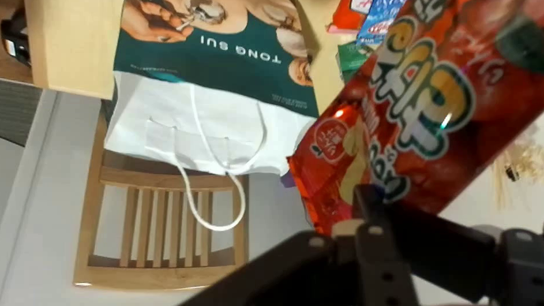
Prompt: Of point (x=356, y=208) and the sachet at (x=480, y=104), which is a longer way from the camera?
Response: Point (x=356, y=208).

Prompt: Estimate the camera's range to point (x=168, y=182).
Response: 146.2 cm.

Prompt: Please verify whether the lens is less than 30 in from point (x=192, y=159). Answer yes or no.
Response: Yes.

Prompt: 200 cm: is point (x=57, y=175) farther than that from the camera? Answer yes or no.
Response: No.

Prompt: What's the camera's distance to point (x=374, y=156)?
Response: 15.9 cm.

